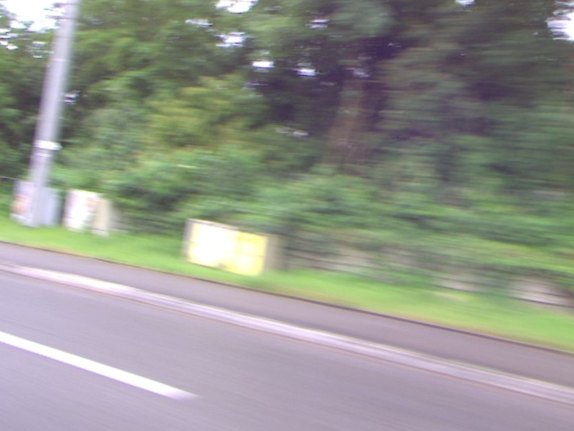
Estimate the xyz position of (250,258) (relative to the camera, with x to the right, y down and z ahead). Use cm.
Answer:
(-71, 88, 1514)

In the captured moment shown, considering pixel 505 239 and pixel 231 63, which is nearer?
pixel 505 239

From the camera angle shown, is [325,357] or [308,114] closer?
[325,357]

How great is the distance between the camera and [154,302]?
36.9ft

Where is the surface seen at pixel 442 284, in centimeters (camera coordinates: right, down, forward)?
(304, 128, 1346)

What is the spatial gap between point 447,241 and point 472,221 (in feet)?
3.03

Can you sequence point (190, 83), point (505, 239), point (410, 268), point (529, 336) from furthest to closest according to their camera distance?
point (190, 83) → point (410, 268) → point (505, 239) → point (529, 336)

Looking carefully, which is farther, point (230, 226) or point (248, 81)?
point (248, 81)

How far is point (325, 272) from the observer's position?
1571 cm

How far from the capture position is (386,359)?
8.53 meters

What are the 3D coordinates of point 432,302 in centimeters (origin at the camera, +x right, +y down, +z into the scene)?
(267, 154, 1269)

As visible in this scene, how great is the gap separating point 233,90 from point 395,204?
1157 cm

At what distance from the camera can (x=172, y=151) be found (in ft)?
77.7

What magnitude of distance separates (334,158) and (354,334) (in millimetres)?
11259

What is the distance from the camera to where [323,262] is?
15.6 meters

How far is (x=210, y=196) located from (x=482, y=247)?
794cm

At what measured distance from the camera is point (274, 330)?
9.71m

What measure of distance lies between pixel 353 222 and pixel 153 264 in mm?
4282

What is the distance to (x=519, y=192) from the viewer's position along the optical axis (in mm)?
15676

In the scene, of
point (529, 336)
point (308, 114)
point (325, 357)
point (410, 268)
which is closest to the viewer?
point (325, 357)

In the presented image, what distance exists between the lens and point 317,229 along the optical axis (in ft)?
51.9

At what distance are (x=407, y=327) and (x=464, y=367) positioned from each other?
2.98 m

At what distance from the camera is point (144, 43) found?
3100cm
